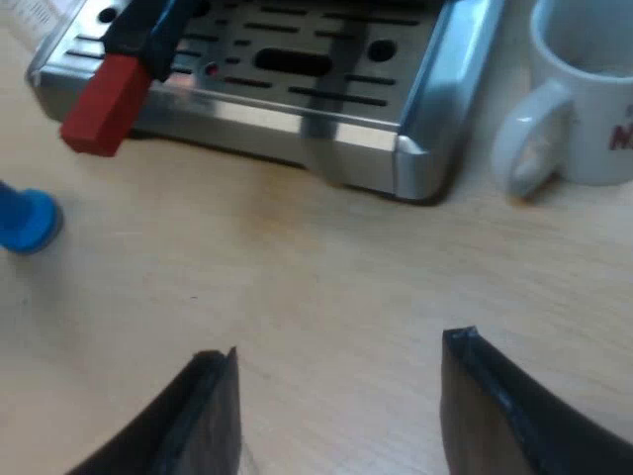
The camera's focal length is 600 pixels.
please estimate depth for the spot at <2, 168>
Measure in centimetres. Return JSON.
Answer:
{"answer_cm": 49.7}
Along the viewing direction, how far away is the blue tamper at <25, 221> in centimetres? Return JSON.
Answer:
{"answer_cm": 43.9}
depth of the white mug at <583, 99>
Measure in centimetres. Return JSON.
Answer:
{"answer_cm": 30.2}
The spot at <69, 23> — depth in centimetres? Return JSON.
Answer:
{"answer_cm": 46.8}
